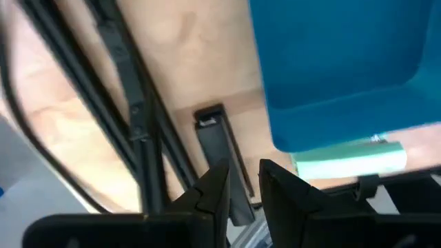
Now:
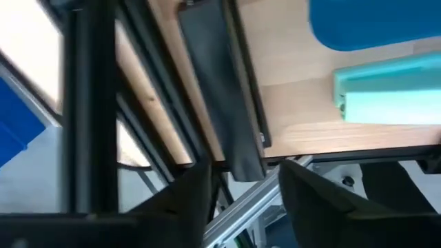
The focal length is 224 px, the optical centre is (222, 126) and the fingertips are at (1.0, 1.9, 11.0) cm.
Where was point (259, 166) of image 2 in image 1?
[249, 210]
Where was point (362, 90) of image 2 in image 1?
[307, 160]
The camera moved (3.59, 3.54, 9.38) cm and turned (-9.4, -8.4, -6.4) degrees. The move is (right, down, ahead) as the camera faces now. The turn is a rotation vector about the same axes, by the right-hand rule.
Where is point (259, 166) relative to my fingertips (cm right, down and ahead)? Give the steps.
In image 1: (249, 210)
Lens distortion: small
With the camera's turn undone = (249, 210) rotated by (9.4, 8.4, 6.4) degrees = (274, 176)
Shift in x = 274 - 259 = 15 px
Pixels from centre = 274 - 222 = 52 px
Depth = (focal length · move right - pixels from centre · move ahead) / shift = (224 · 3.59 - 52 · 9.38) / 15 = (804.16 - 487.76) / 15 = 316.4 / 15 = 21.1 cm
Right of the camera = (x - centre x) · depth / focal length = (259 - 222) · 21.1 / 224 = 3.5 cm
Down from the camera = (y - centre y) · depth / focal length = (166 - 126) · 21.1 / 224 = 3.8 cm
Offset = (right, down, depth) - fingertips = (3.5, 3.8, 21.1) - (1.0, 1.9, 11.0) = (2.5, 1.9, 10.1) cm
Between the fingers? no
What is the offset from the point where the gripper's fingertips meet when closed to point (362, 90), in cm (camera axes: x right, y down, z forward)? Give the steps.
In image 1: (307, 160)
Lens distortion: small
With the camera's turn undone = (307, 160) rotated by (9.4, 8.4, 6.4) degrees = (343, 136)
Shift in y = 136 - 90 = 46 px
Pixels from centre = 136 - 126 = 10 px
Depth = (focal length · move down - pixels from centre · move ahead) / shift = (224 · 3.54 - 10 · 9.38) / 46 = (792.96 - 93.8) / 46 = 699.16 / 46 = 15.2 cm
Right of the camera = (x - centre x) · depth / focal length = (362 - 222) · 15.2 / 224 = 9.5 cm
Down from the camera = (y - centre y) · depth / focal length = (90 - 126) · 15.2 / 224 = -2.4 cm
Offset = (right, down, depth) - fingertips = (9.5, -2.4, 15.2) - (1.0, 1.9, 11.0) = (8.5, -4.3, 4.2) cm
Between the fingers? no
